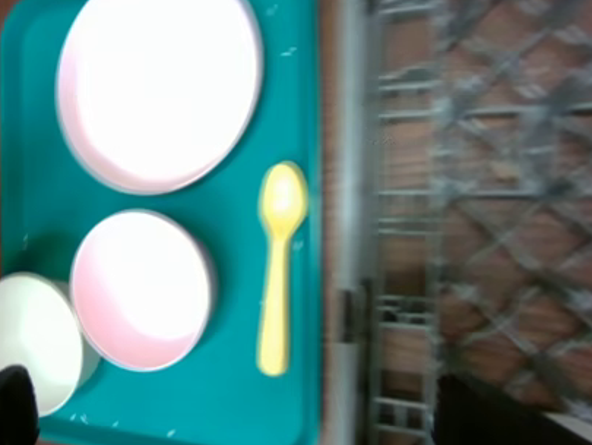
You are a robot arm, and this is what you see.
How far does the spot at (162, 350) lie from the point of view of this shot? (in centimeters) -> approx. 35.7 cm
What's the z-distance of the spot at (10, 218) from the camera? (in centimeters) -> approx. 42.2 cm
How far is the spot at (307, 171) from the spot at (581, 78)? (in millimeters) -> approx. 176 mm
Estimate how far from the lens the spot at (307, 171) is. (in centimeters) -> approx. 35.3 cm
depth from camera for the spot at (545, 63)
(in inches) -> approx. 12.3 in
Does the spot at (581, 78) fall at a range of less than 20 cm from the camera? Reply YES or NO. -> NO
